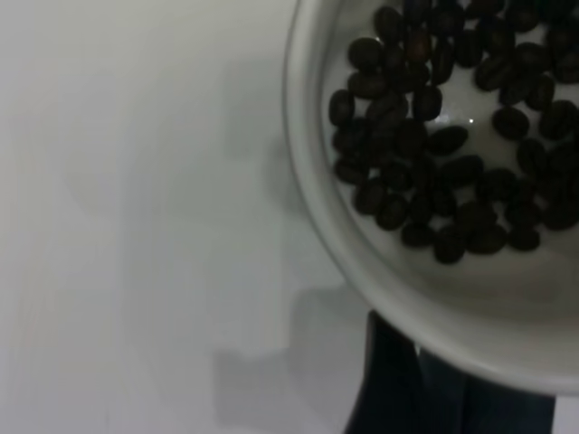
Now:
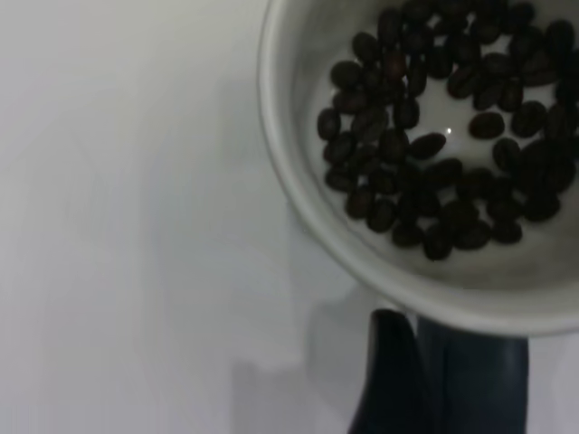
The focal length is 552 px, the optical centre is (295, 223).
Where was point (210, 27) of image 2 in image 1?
out of view
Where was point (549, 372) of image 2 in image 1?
out of view
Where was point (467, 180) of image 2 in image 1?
moved
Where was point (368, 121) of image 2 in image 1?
moved
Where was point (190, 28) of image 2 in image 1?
out of view
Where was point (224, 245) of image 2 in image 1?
out of view
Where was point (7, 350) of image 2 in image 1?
out of view
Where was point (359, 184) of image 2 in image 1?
moved
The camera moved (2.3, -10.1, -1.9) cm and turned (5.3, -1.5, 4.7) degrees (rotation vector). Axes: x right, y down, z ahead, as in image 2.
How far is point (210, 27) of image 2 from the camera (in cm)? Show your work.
Same point in image 1: out of view, so can't triangulate
Estimated depth ≈ 19.6 cm
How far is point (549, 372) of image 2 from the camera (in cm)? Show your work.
Same point in image 1: out of view, so can't triangulate
Estimated depth ≈ 17.6 cm
